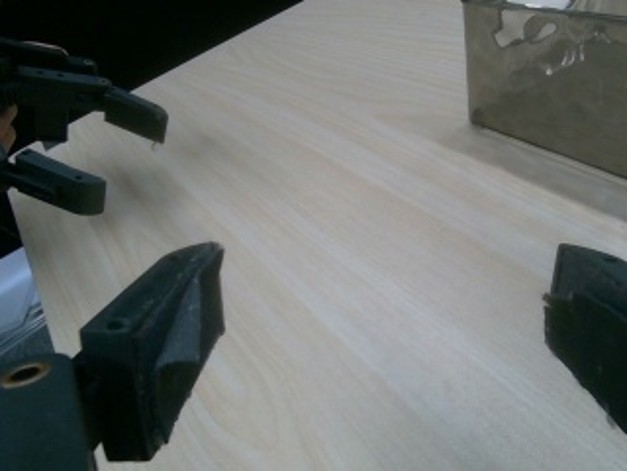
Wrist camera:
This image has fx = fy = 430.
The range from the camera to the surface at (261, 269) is 23 centimeters.
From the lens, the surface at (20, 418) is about 5 centimeters away.
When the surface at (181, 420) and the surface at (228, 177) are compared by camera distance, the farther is the surface at (228, 177).
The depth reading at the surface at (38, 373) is 6 centimeters.
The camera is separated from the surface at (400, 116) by 30 centimeters.
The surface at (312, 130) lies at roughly 32 centimeters from the camera.
